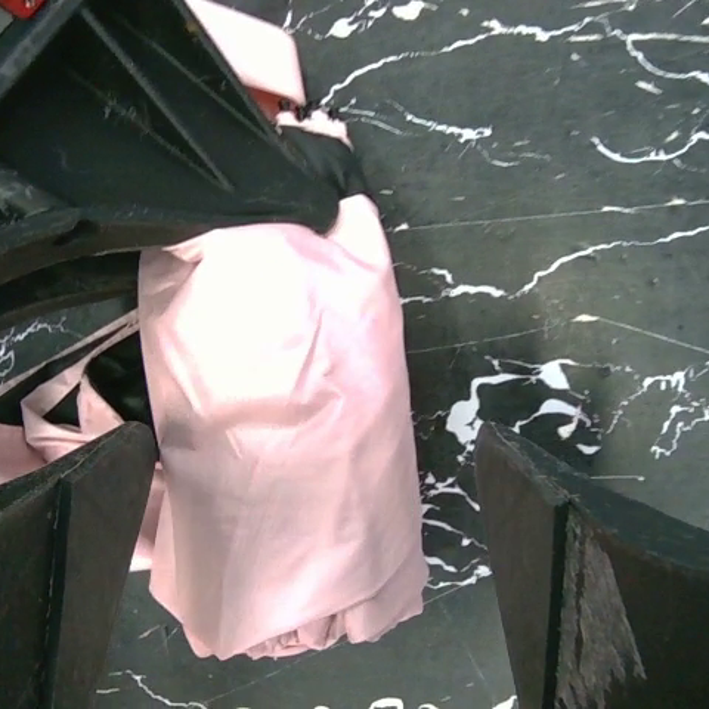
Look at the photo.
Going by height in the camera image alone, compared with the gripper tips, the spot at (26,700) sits lower.
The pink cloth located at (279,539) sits 2.4 cm from the gripper's fingertips.
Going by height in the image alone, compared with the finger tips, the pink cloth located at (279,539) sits lower.
